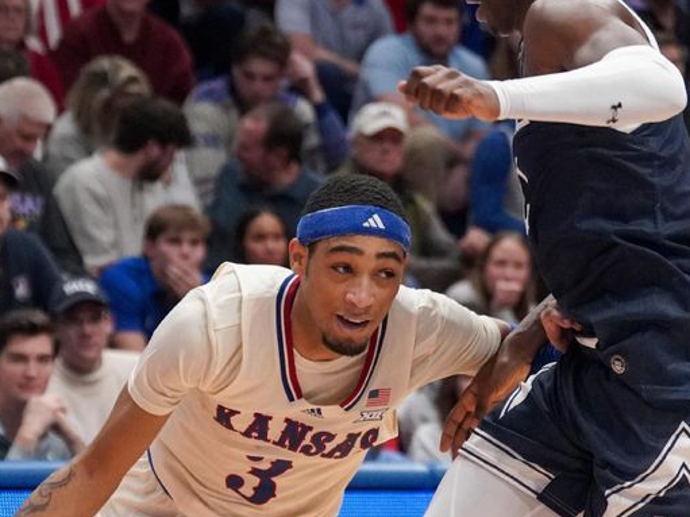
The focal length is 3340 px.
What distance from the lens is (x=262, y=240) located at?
1397cm

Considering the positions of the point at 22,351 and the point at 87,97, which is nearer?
the point at 22,351

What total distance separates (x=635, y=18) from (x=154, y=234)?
731 centimetres

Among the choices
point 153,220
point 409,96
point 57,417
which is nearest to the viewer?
point 409,96

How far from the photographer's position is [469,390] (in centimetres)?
784

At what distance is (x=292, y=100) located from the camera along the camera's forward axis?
16.9 meters

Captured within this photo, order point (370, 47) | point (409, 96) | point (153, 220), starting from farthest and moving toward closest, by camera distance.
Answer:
point (370, 47)
point (153, 220)
point (409, 96)

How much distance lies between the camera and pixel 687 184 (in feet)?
23.2

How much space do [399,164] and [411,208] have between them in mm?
249

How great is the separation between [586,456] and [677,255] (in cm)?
61

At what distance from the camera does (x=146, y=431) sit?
7.51 metres

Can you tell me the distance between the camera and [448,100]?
6147 mm

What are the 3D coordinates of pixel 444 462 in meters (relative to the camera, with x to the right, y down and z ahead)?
(0.35, 0.71, 11.63)

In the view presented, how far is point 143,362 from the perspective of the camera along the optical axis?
7.40 metres

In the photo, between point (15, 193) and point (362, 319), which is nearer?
point (362, 319)

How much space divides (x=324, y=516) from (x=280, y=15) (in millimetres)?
10410

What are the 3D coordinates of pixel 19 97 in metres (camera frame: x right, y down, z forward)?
(-1.46, -0.72, 14.96)

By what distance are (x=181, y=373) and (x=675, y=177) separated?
3.95 feet

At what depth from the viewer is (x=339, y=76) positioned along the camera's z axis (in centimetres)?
1820

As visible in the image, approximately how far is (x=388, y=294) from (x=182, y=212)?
6.69m

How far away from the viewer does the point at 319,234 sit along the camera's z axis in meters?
7.37

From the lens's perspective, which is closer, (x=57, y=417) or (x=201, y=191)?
(x=57, y=417)

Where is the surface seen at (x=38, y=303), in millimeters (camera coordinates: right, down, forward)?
(-1276, 186, 13888)
